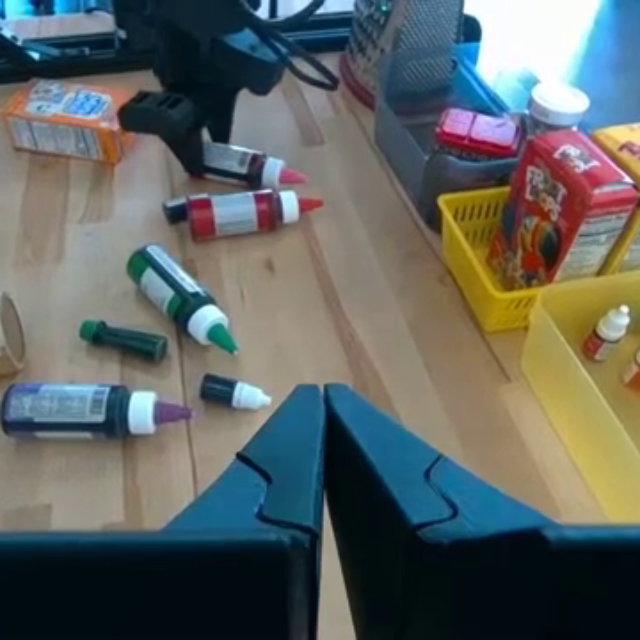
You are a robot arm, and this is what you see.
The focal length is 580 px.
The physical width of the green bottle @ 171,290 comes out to 31mm.
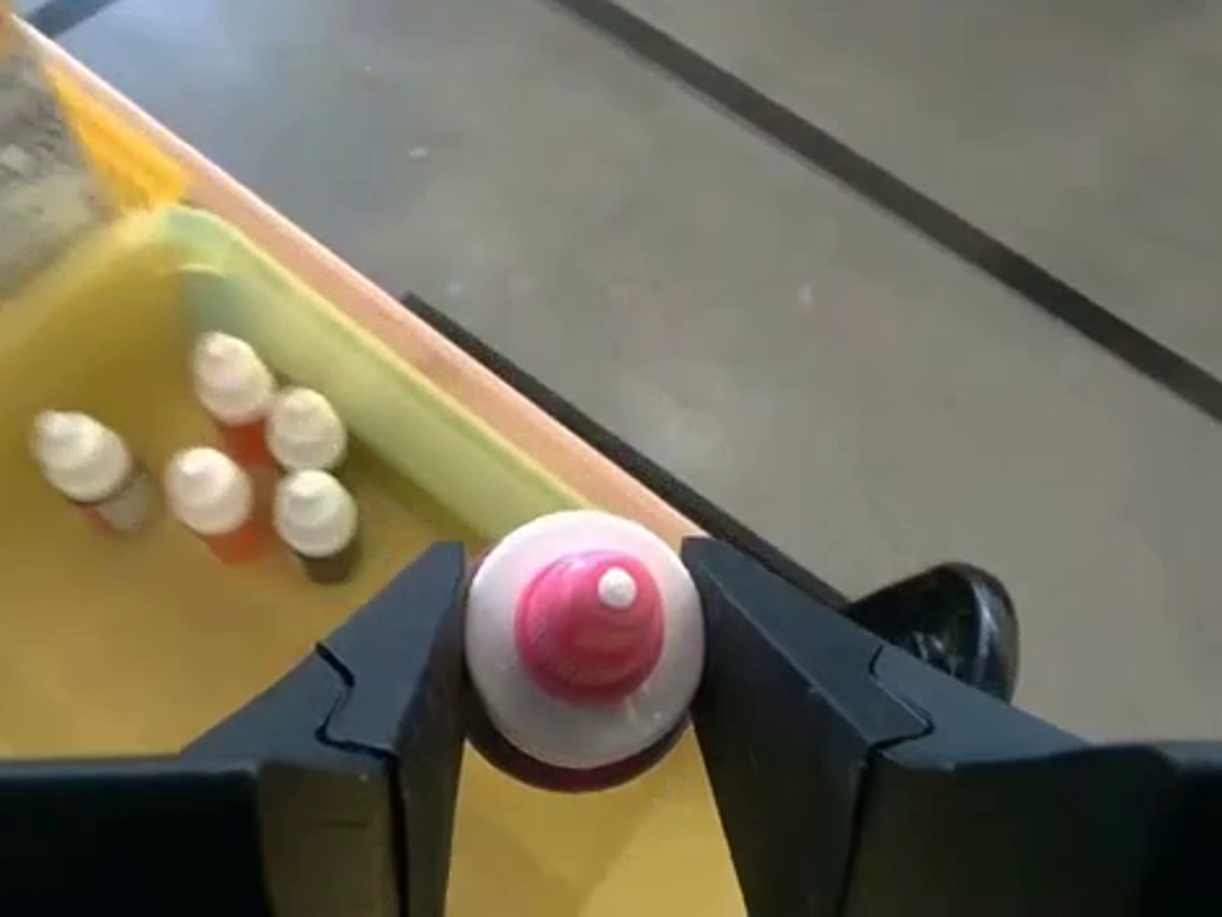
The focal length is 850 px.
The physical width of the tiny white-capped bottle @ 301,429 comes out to 18mm.
